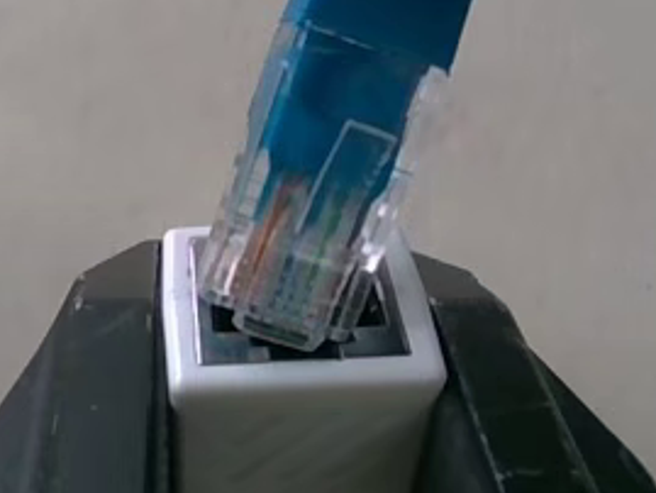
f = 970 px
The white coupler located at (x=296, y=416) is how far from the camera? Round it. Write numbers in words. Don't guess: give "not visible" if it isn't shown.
Seven centimetres
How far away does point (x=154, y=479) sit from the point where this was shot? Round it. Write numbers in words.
Six centimetres
